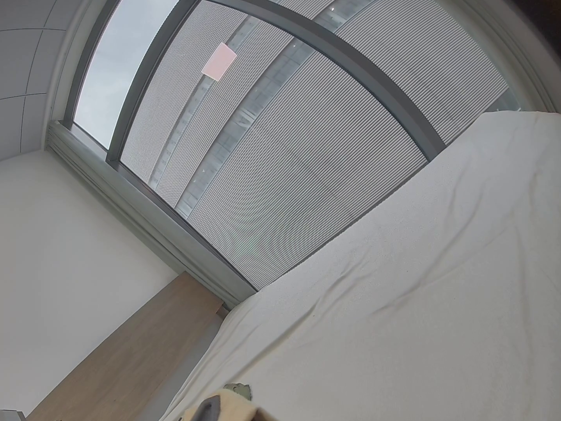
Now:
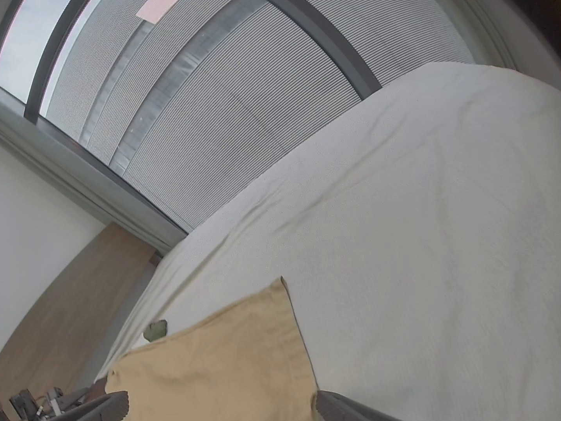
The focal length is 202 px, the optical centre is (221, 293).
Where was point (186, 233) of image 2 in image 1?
[255, 289]
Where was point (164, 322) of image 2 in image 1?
[247, 387]
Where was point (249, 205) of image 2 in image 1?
[333, 273]
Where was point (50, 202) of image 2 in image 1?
[127, 246]
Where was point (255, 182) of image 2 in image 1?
[331, 246]
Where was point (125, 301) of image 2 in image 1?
[191, 350]
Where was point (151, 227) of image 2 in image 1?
[221, 281]
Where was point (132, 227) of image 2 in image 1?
[203, 278]
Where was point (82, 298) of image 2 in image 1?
[150, 342]
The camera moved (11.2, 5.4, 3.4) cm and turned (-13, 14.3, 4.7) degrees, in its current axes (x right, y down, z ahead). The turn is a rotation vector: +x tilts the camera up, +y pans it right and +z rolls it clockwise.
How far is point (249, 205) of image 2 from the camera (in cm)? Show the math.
Same point in image 1: (333, 273)
Lens distortion: too large to triangulate
Depth by eye: about 66.3 cm
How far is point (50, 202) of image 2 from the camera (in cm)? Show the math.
Same point in image 1: (127, 246)
Lens distortion: too large to triangulate
Depth by eye: about 108.7 cm
